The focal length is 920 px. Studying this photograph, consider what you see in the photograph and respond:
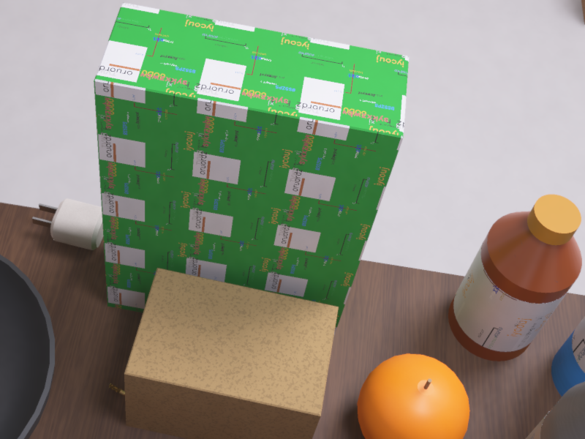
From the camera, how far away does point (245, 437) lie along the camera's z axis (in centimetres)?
57.8

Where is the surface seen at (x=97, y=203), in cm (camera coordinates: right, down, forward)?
(-33.3, -2.8, 157.0)

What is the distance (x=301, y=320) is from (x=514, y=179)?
123.4cm

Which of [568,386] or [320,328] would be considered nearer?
[320,328]

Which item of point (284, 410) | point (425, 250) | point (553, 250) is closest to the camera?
point (284, 410)

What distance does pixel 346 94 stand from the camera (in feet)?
1.575

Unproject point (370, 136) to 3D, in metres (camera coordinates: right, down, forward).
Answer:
(0.040, -0.043, 0.470)

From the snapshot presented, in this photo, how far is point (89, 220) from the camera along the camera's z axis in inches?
25.84

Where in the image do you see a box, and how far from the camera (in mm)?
(227, 361), 547 mm

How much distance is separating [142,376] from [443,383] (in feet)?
0.609

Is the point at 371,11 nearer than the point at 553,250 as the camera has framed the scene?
No

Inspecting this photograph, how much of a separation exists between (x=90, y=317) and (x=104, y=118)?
0.200m

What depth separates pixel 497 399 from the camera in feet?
2.108

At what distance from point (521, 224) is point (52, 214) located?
13.36 inches

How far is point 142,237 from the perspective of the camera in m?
0.570

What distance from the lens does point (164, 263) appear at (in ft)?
1.936

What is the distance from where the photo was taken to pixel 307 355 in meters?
0.557

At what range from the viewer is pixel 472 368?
65.5 centimetres

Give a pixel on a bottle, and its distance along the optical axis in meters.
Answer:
(517,279), 0.584 meters
